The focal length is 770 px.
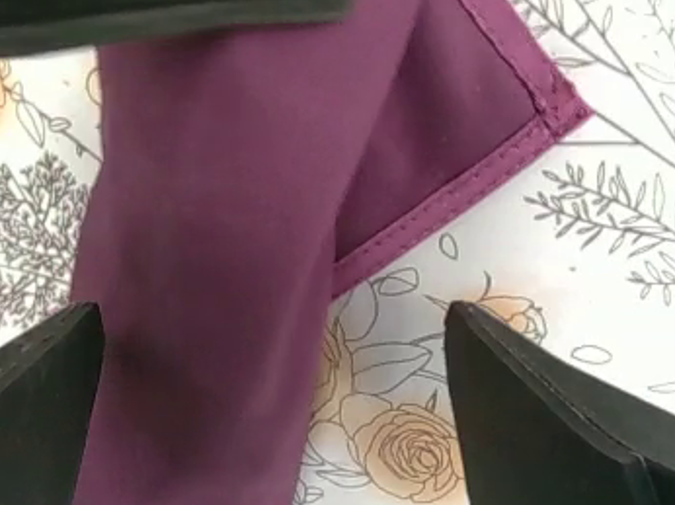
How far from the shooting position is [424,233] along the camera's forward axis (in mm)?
171

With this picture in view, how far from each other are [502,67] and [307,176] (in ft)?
0.164

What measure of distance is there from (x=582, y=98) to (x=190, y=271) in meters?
0.086

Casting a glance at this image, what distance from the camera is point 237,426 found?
0.510 feet

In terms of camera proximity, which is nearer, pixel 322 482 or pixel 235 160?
pixel 235 160

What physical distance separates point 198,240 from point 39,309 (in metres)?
0.081

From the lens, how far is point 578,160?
16.3cm

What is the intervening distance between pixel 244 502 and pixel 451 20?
0.362ft

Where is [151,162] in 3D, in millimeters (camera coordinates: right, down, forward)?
(-35, -17, 140)

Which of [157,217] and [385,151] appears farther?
[385,151]

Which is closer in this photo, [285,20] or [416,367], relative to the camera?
[285,20]

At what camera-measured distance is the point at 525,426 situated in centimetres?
10.4

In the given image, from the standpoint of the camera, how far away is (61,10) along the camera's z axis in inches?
3.28

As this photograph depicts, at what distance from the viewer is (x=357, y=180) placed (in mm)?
168

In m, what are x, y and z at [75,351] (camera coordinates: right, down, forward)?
(-0.045, 0.017, 0.130)

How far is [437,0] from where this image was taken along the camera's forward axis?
15.4cm

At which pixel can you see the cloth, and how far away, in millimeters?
(221, 236), 139 millimeters

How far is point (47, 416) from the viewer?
114 mm
